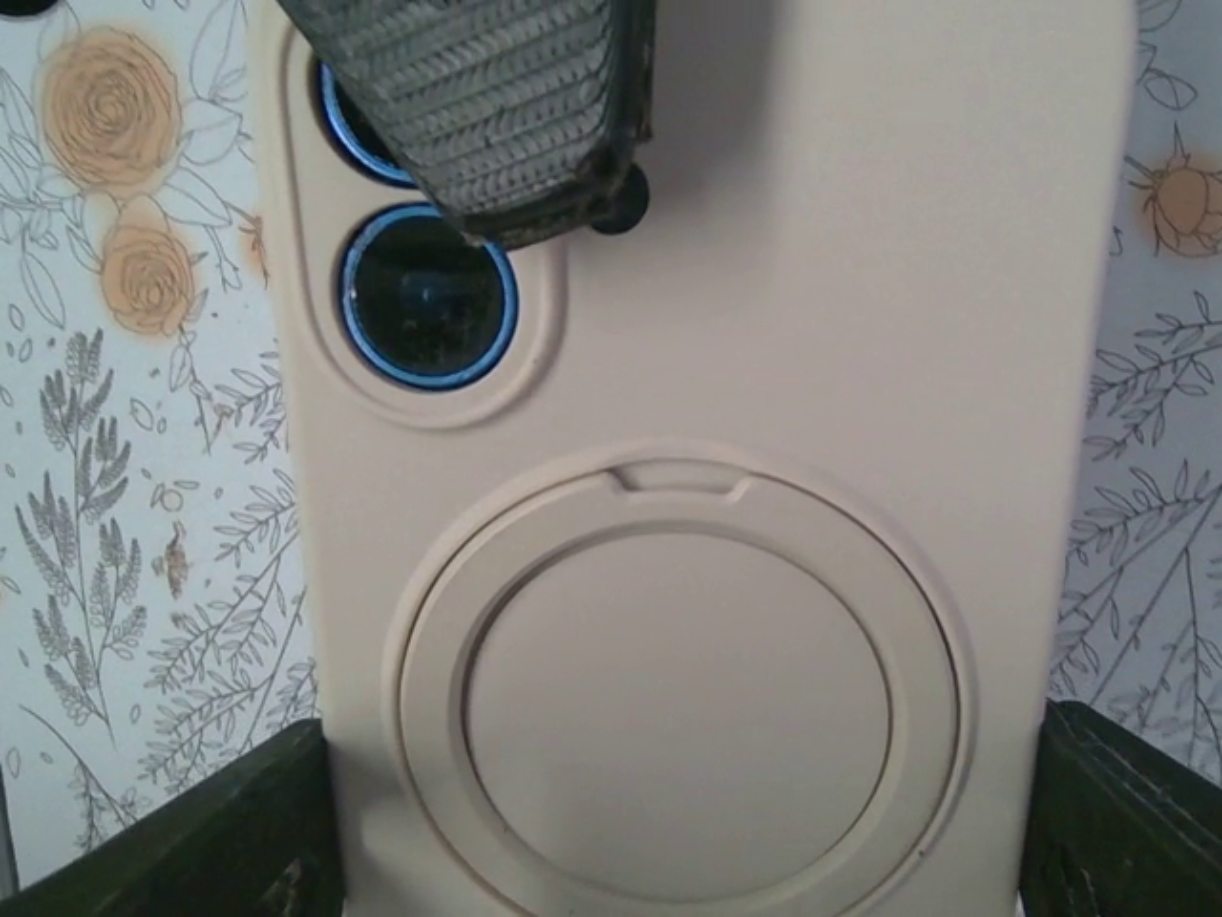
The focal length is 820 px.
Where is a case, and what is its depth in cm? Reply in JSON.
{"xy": [718, 344], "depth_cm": 7.4}
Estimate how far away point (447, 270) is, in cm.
7.2
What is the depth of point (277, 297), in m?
0.073
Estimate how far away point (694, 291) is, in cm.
7.2
